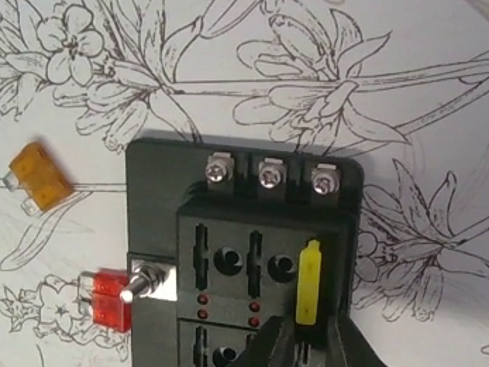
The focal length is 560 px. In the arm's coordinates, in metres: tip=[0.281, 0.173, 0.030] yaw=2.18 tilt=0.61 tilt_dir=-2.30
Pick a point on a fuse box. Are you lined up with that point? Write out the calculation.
Fuse box: at (214, 288)
Going straight down, the gripper lands at: (298, 325)
Offset right in the image: about -0.025 m
Offset up in the image: about 0.008 m
Image right, in the arm's axes = (cos(yaw), sin(yaw)) = (cos(2.18), sin(2.18)) = (-0.572, 0.820)
Image up, in the arm's axes = (-sin(yaw), cos(yaw)) = (-0.820, -0.572)
Move = offset right * image right + offset up * image up = -0.025 * (-0.572, 0.820) + 0.008 * (-0.820, -0.572) = (0.008, -0.025) m
Goal = tip + move = (0.281, 0.173) + (0.008, -0.025) = (0.289, 0.148) m
Distance to move = sqrt(0.008^2 + (-0.025)^2) = 0.026 m
Lined up (within 0.02 m)? 0.026 >= 0.02, so no
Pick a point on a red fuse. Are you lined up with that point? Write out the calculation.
Red fuse: at (110, 302)
Going straight down, the gripper lands at: (298, 325)
Offset right in the image: about -0.067 m
Offset up in the image: about -0.004 m
Image right, in the arm's axes = (cos(yaw), sin(yaw)) = (cos(2.18), sin(2.18)) = (-0.572, 0.820)
Image up, in the arm's axes = (-sin(yaw), cos(yaw)) = (-0.820, -0.572)
Move = offset right * image right + offset up * image up = -0.067 * (-0.572, 0.820) + (-0.004) * (-0.820, -0.572) = (0.042, -0.053) m
Goal = tip + move = (0.281, 0.173) + (0.042, -0.053) = (0.323, 0.120) m
Distance to move = sqrt(0.042^2 + (-0.053)^2) = 0.068 m
Lined up (within 0.02 m)? 0.068 >= 0.02, so no
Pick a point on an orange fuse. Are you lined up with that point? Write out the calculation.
Orange fuse: at (41, 172)
Going straight down, the gripper lands at: (298, 325)
Offset right in the image: about -0.085 m
Offset up in the image: about 0.039 m
Image right, in the arm's axes = (cos(yaw), sin(yaw)) = (cos(2.18), sin(2.18)) = (-0.572, 0.820)
Image up, in the arm's axes = (-sin(yaw), cos(yaw)) = (-0.820, -0.572)
Move = offset right * image right + offset up * image up = -0.085 * (-0.572, 0.820) + 0.039 * (-0.820, -0.572) = (0.017, -0.092) m
Goal = tip + move = (0.281, 0.173) + (0.017, -0.092) = (0.298, 0.081) m
Distance to move = sqrt(0.017^2 + (-0.092)^2) = 0.094 m
Lined up (within 0.02 m)? 0.094 >= 0.02, so no
